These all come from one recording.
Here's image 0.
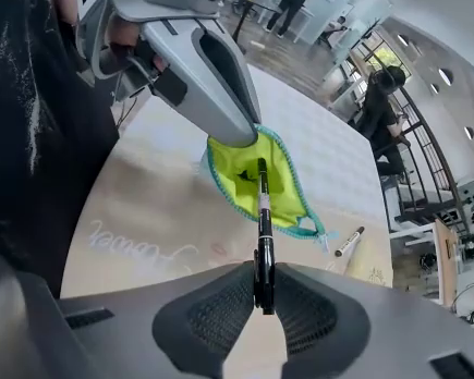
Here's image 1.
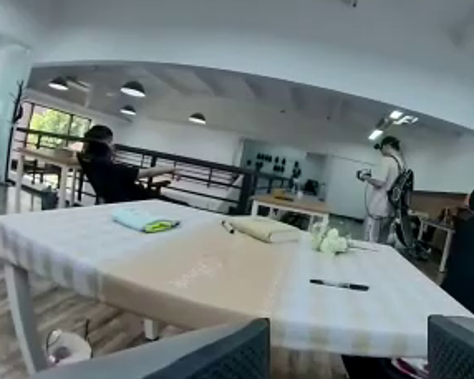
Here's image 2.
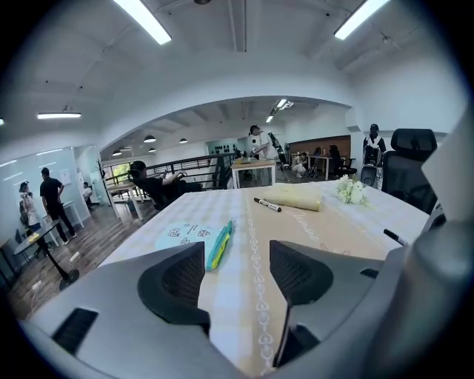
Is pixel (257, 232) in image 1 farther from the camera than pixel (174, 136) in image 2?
no
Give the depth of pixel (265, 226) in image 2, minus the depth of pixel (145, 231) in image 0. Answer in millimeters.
91 mm
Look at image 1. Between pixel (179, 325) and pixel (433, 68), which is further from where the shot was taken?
pixel (433, 68)
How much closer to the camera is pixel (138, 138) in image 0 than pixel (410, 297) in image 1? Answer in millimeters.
202 mm
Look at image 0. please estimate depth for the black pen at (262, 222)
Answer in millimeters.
124 mm
